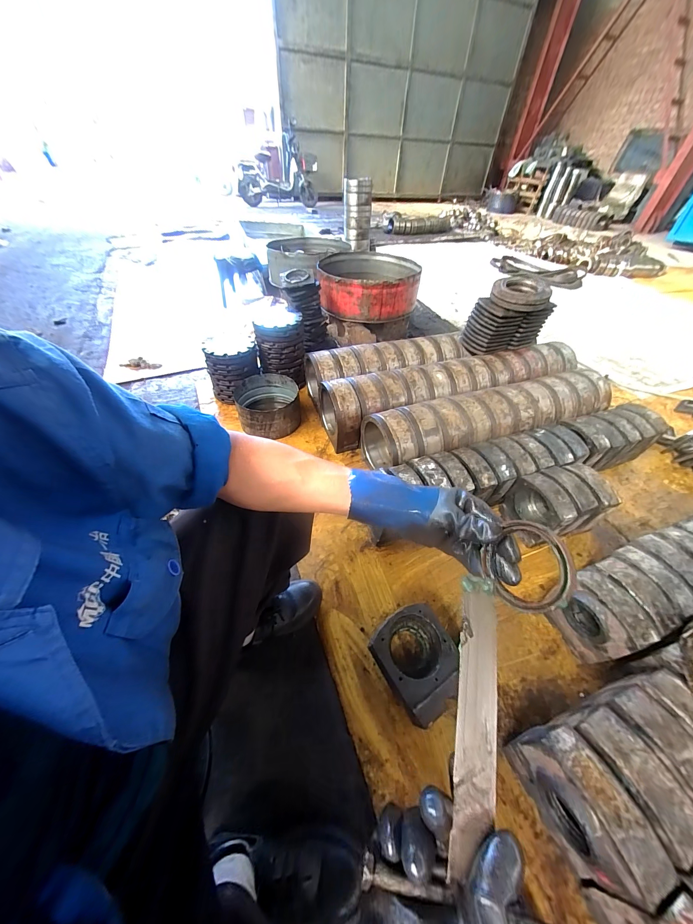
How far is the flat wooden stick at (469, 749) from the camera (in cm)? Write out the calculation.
Opposite edges: (479, 579), (463, 881)
True size ≈ 27.6 cm
Size in pixels = √((479 - 463)² + (881 - 579)²) = 302 px
Focal length ≈ 290 px
Distance = focal length × true size / size in pixels = 290 × 27.6 / 302 = 26.5 cm
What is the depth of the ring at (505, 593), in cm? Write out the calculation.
Opposite edges: (482, 567), (575, 567)
True size ≈ 9.3 cm
Size in pixels = 575 - 482 = 93 px
Distance = focal length × true size / size in pixels = 290 × 9.3 / 93 = 29.0 cm
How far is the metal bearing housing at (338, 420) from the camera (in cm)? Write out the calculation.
Opposite edges: (335, 379), (347, 451)
True size ≈ 26.6 cm
Size in pixels = √((347 - 335)² + (451 - 379)²) = 73 px
Distance = focal length × true size / size in pixels = 290 × 26.6 / 73 = 105.7 cm
